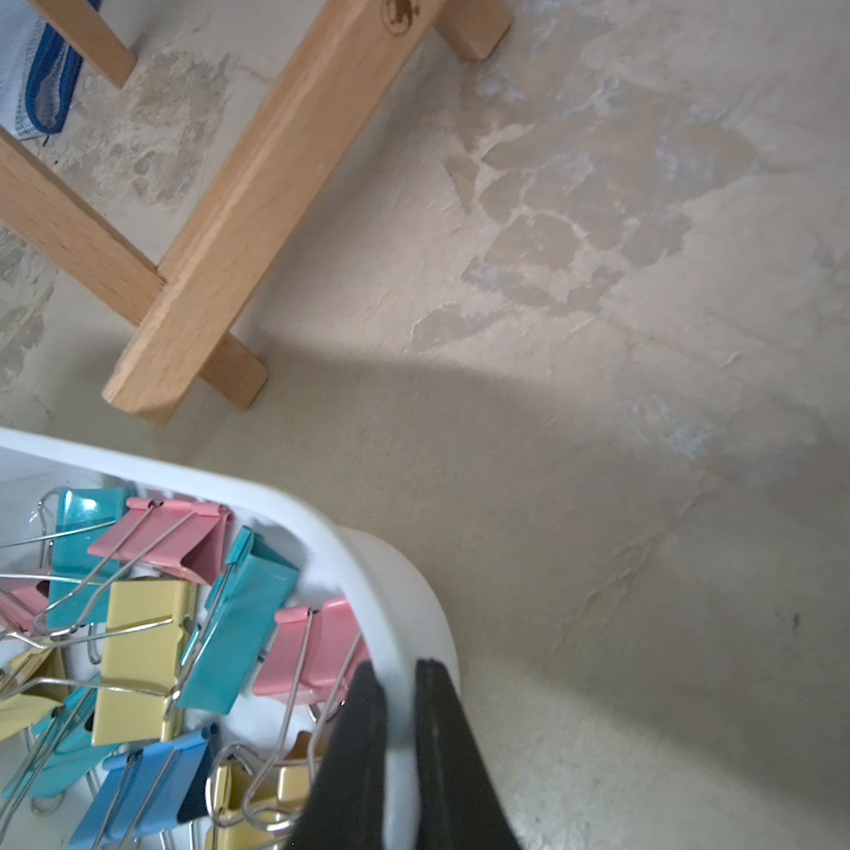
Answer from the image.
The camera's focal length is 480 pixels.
**Advance the TCP 0.02m along its approach direction: would it remain short of the pink clip @ (274, 674)? True or false?**
true

**does the gripper need to shift right to line up with the pink clip @ (274, 674)
True or false?**
false

